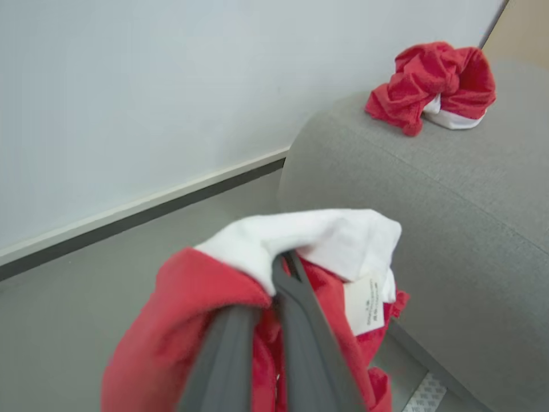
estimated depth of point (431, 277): 383 millimetres.
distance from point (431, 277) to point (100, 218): 614 millimetres.
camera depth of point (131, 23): 415 millimetres.
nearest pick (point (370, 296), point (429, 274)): Point (370, 296).
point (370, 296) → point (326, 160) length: 365 millimetres.
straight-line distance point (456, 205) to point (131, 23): 529 millimetres.
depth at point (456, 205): 359 millimetres.
